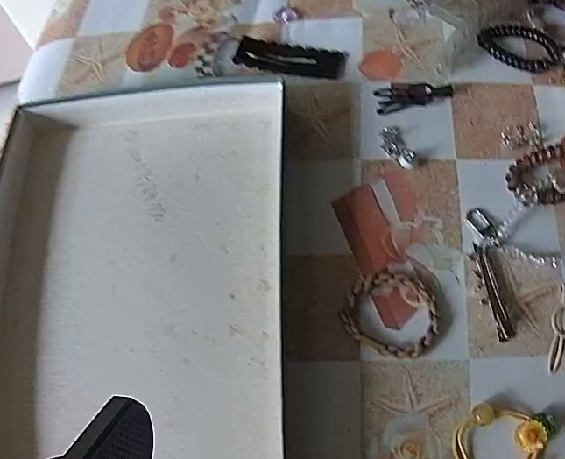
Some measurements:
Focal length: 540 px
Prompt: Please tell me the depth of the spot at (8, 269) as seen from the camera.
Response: 356 millimeters.

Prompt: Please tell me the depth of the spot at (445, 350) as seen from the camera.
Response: 299 millimeters.

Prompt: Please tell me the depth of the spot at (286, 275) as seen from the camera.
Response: 330 millimeters.

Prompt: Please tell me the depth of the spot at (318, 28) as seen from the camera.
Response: 406 millimeters.

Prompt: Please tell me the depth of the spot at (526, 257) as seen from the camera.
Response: 309 millimeters.

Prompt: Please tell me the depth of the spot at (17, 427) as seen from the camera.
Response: 315 millimeters.

